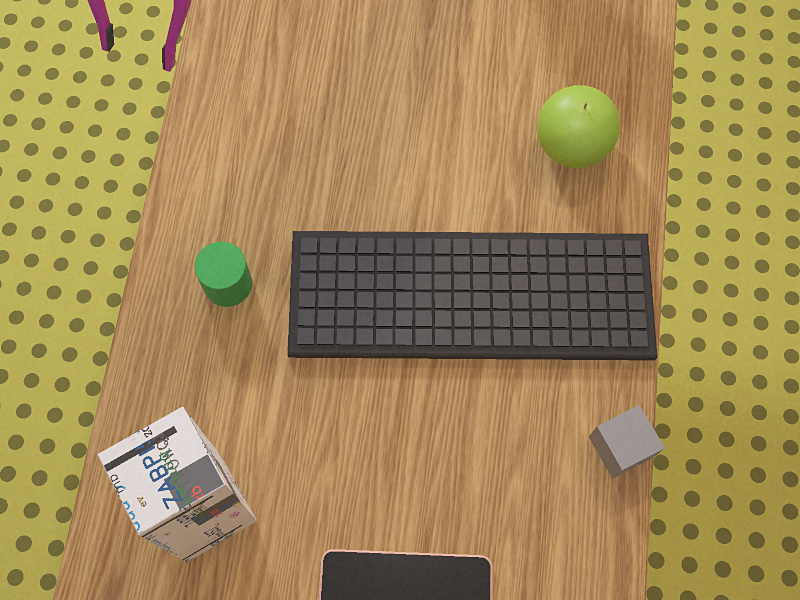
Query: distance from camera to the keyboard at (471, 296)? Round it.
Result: About 105 cm
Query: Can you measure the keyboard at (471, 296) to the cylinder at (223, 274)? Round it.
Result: About 24 cm
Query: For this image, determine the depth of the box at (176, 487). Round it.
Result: About 80 cm
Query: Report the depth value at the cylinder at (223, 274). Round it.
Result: About 102 cm
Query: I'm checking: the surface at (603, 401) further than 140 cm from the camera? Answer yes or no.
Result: No
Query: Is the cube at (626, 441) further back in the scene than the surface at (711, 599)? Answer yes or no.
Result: No
